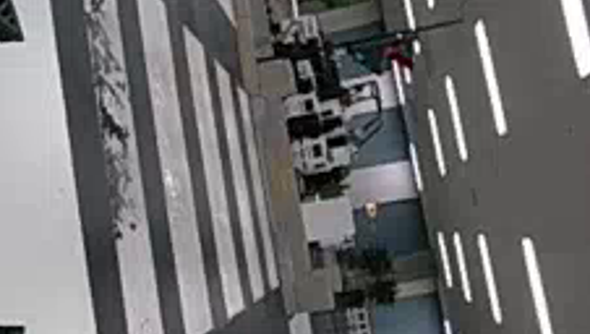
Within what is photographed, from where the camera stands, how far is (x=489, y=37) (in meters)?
6.36

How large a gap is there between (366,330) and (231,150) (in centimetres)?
1071.5

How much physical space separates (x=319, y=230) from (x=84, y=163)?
689.0 cm

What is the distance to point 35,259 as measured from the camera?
0.54 metres

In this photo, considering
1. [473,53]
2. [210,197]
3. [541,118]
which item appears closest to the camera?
[210,197]

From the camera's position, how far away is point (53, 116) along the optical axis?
2.070 feet

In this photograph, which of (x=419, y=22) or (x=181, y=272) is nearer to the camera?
(x=181, y=272)

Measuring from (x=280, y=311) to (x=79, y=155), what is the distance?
4324 mm

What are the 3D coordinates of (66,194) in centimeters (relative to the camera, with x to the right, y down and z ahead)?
(-26.3, 3.1, 62.5)

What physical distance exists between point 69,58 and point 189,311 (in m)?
1.63

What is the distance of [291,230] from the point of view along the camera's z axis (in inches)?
289.83

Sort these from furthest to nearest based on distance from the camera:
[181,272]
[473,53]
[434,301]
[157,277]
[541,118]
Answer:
[434,301], [473,53], [541,118], [181,272], [157,277]

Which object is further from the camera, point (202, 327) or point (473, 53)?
point (473, 53)

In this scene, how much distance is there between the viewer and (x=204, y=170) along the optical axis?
4169 millimetres

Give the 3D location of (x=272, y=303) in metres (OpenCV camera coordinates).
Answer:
(-0.239, 1.406, 5.795)

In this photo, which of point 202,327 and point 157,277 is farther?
point 202,327

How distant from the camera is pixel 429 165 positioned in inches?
494.41

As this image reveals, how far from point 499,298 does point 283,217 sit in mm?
3313

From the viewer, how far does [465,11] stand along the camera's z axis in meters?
7.04

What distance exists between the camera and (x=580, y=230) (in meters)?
4.75

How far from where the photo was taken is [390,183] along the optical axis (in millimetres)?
15260

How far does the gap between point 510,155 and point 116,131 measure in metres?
4.81

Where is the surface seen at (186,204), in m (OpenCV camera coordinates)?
(-0.696, 0.242, 3.567)
